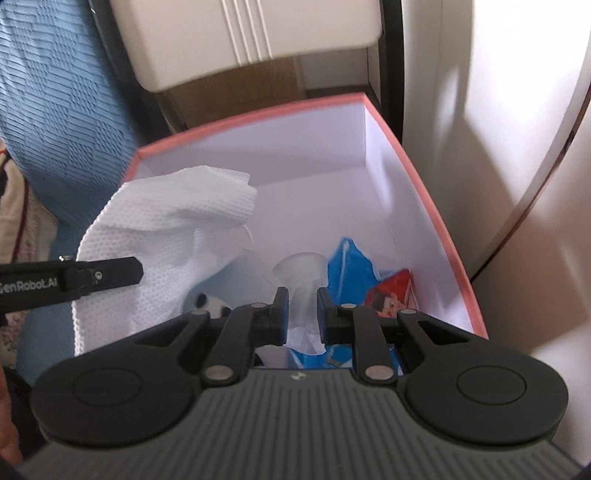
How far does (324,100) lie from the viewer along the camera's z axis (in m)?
0.306

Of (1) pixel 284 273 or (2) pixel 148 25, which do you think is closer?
(1) pixel 284 273

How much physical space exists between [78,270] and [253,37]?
10.93 inches

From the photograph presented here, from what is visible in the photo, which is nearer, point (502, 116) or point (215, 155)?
point (502, 116)

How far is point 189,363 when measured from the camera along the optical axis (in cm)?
6.4

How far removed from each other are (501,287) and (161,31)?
0.524m

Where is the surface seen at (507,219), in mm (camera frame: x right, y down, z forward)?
(247, -9, 259)

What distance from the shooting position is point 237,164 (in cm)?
35.9

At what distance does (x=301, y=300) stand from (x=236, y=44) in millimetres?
276

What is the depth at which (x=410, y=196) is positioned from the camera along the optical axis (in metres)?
0.232

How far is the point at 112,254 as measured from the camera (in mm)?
152

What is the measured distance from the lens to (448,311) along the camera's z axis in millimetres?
183

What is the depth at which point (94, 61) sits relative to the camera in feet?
0.731

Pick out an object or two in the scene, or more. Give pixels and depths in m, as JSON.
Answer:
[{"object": "translucent white plastic wrapper", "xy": [301, 273], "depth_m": 0.147}, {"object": "box", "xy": [425, 192], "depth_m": 0.205}, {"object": "white wall", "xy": [499, 111], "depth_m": 0.244}, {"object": "red picture packet", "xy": [392, 295], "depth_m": 0.256}]

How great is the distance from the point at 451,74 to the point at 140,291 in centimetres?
50.5

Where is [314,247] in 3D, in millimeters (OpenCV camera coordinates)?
(18, 25, 325)

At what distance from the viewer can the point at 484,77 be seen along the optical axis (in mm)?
256

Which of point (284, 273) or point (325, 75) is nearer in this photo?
point (284, 273)
